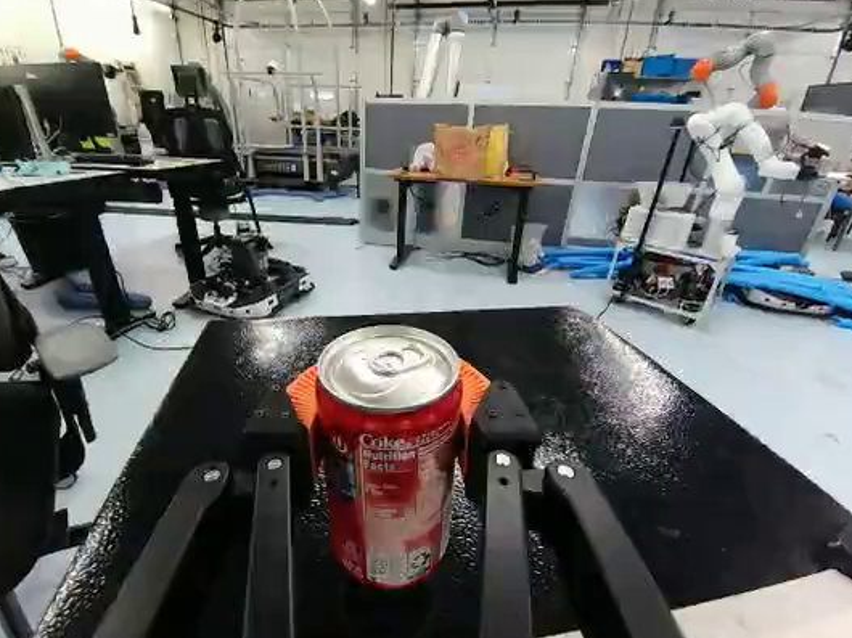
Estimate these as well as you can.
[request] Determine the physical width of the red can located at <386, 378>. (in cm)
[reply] It's about 5.1 cm across.
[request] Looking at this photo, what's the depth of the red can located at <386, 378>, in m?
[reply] Close to 0.145 m.
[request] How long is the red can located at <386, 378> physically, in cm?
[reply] It's about 11.5 cm long.
